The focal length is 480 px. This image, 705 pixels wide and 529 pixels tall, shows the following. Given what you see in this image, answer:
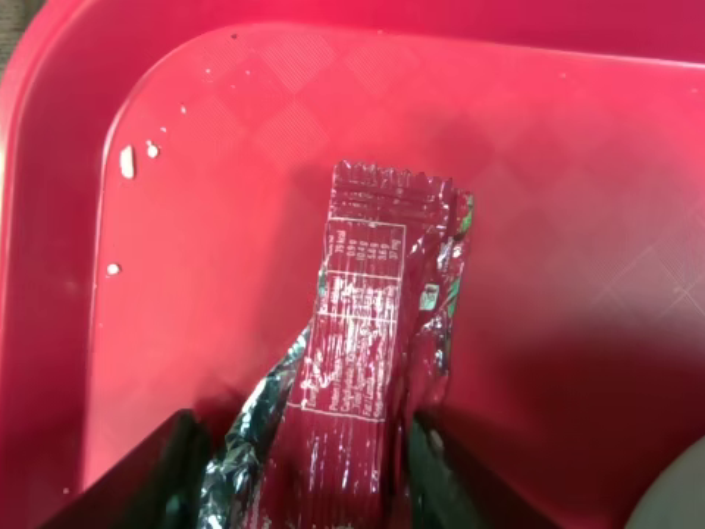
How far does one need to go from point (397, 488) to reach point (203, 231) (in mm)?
63

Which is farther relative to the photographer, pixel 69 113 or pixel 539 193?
pixel 539 193

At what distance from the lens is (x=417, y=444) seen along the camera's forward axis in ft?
0.28

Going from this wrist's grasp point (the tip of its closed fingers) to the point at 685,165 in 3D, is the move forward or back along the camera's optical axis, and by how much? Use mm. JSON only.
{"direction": "forward", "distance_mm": 18}

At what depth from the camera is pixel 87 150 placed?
9.2 centimetres

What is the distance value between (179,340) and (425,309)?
0.05m

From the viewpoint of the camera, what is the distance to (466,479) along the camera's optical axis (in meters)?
0.07

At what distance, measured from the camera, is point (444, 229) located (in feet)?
0.31

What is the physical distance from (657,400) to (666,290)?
0.98 inches

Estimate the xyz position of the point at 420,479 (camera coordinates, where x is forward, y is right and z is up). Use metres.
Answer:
(0.085, 0.012, -0.038)

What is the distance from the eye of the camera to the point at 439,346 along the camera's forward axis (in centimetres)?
10.0

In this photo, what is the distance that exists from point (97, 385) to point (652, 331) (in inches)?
4.82

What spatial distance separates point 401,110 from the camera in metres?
0.10

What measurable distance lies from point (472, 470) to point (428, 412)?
3.1 centimetres

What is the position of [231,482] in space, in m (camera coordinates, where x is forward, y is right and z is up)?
(0.084, -0.022, -0.039)

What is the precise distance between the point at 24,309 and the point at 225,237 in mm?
40

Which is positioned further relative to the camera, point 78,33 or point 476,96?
point 476,96

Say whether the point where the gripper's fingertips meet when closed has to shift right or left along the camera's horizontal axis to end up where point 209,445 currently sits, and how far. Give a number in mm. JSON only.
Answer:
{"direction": "left", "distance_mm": 20}

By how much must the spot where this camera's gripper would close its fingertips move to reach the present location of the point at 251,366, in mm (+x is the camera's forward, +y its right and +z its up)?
(5, -12, 12)

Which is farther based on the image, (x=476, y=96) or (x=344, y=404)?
(x=476, y=96)

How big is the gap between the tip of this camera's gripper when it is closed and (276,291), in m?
0.03

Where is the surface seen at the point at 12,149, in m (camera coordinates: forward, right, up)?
(0.080, -0.061, 0.021)

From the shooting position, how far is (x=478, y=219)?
0.11 meters

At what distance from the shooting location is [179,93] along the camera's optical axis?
0.10 metres

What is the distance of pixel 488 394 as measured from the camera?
0.11 metres
